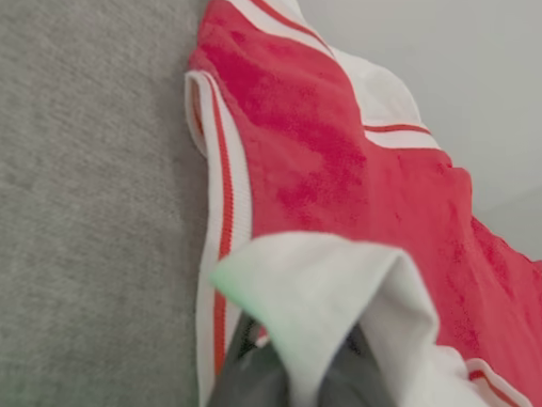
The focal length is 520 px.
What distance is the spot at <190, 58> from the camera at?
0.173m.
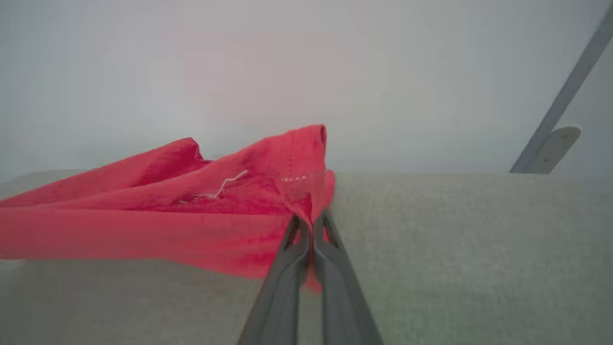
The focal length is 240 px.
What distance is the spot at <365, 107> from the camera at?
0.362m.
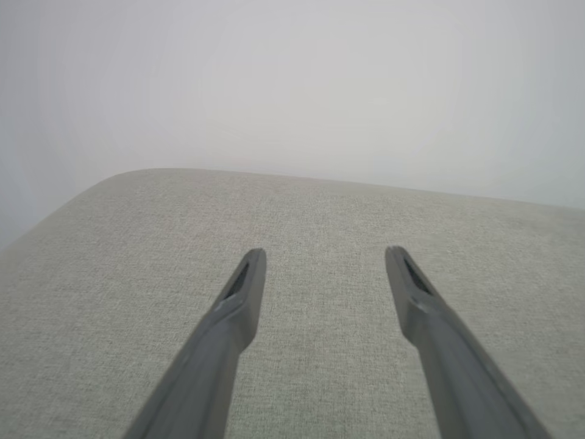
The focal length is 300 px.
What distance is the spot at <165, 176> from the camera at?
0.467m.
